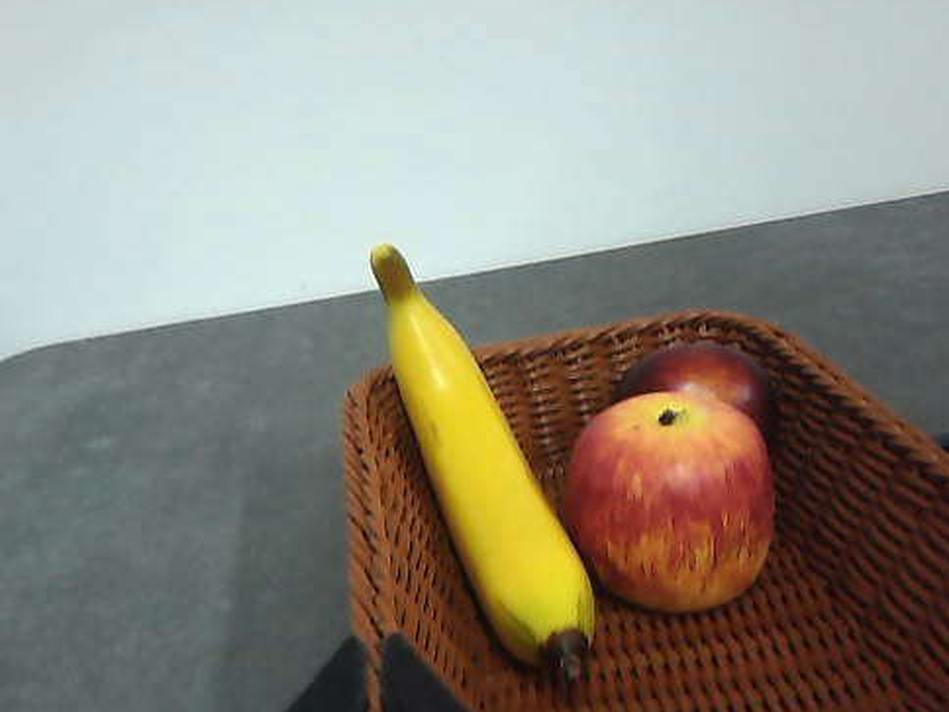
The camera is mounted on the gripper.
Query: How wide must the gripper open to fit around the red apple at <673, 497>?
Result: 2.8 in
Query: Give an estimate of the distance between the red apple at <673, 497> and the darker fruit at <704, 375>.
Result: 3.0 in
